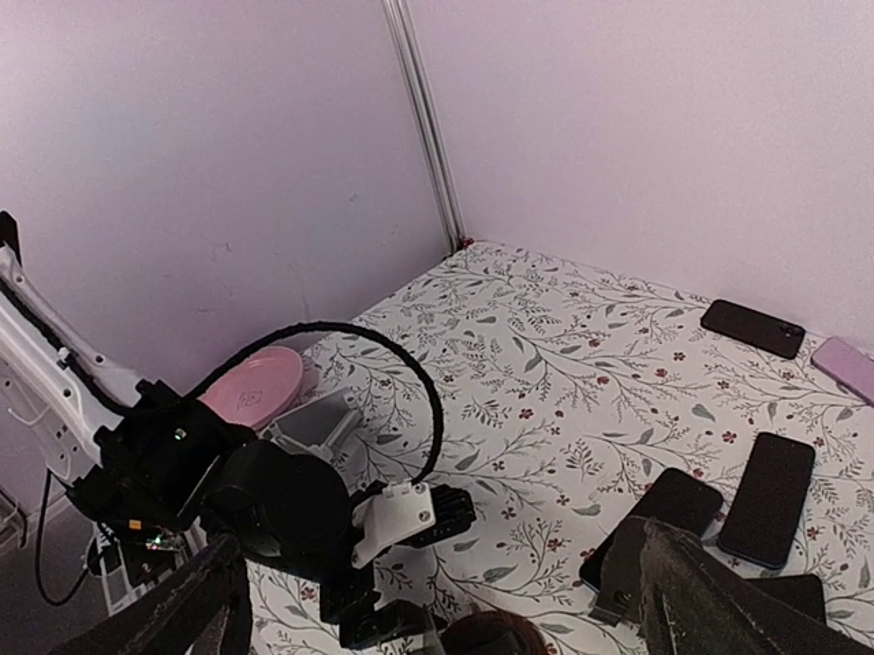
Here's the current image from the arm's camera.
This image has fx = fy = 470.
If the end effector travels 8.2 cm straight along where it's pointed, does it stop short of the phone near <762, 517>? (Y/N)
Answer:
Y
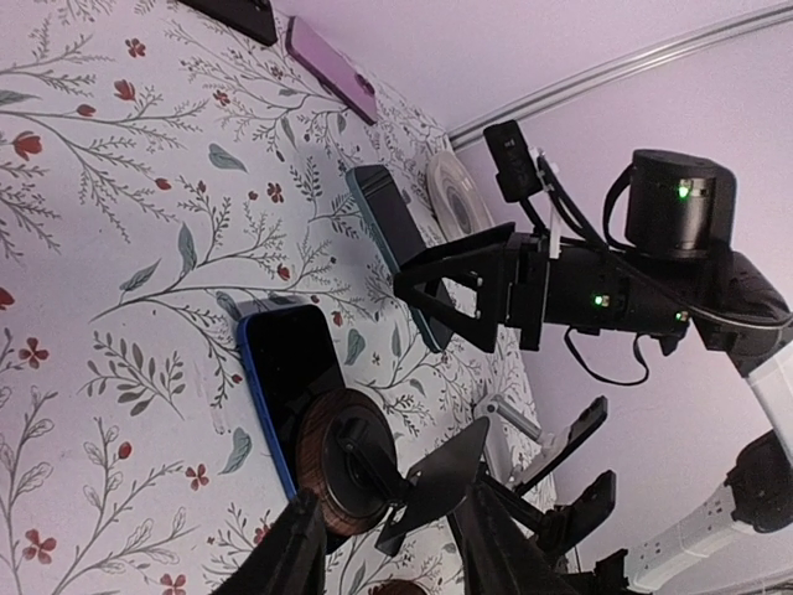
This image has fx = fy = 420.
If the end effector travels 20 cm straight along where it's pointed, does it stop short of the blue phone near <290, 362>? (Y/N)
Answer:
N
